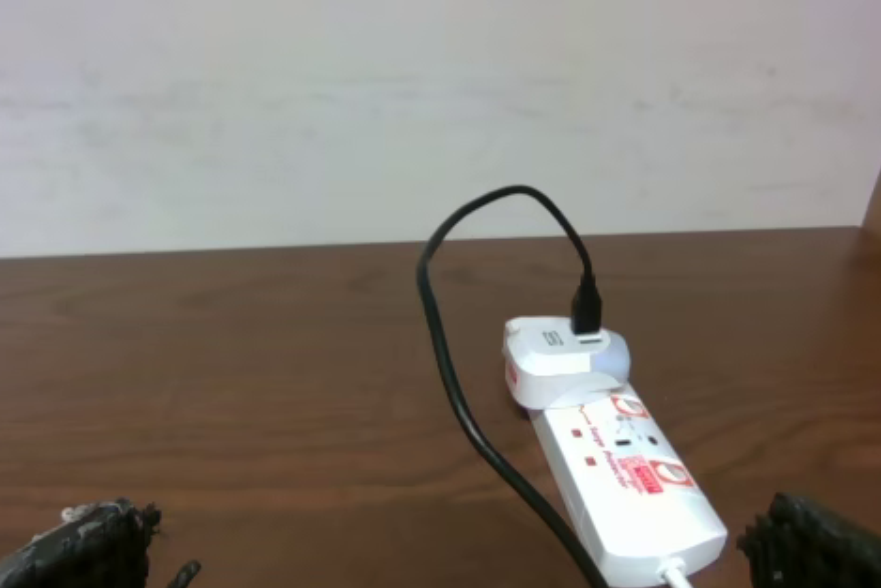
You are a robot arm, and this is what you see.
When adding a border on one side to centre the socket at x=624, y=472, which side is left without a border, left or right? Left.
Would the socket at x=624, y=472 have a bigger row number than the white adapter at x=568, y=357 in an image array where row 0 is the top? Yes.
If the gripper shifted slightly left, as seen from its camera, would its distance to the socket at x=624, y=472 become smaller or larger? Larger.
